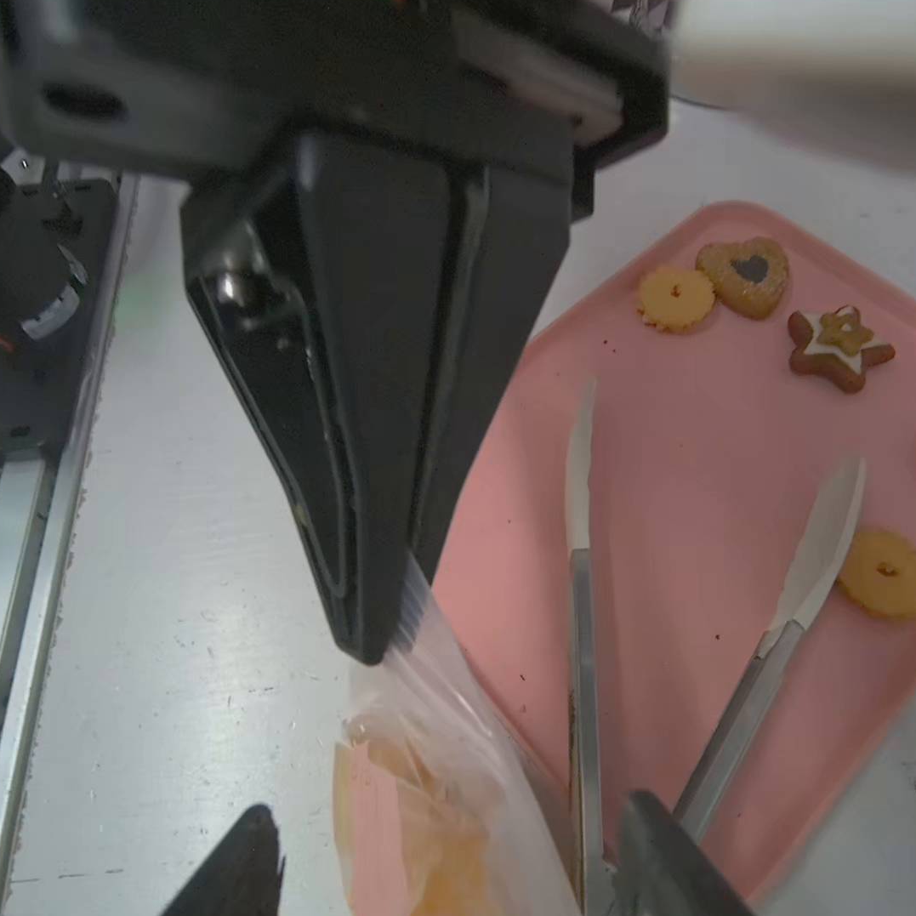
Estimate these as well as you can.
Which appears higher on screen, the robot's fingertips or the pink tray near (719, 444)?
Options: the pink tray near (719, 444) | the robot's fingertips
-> the pink tray near (719, 444)
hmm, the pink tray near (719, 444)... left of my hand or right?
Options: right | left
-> right
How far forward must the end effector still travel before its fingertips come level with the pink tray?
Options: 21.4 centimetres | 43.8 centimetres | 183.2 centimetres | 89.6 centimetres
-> 21.4 centimetres
